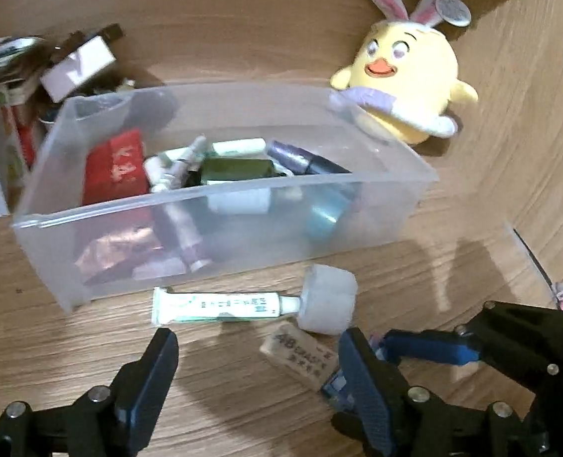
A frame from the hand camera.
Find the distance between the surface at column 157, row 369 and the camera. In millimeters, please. 85
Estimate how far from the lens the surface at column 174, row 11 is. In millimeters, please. 276
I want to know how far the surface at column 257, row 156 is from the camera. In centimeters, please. 30.1
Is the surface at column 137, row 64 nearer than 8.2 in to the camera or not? No.
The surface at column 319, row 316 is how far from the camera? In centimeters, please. 15.7
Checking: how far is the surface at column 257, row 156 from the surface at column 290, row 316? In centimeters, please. 17.6
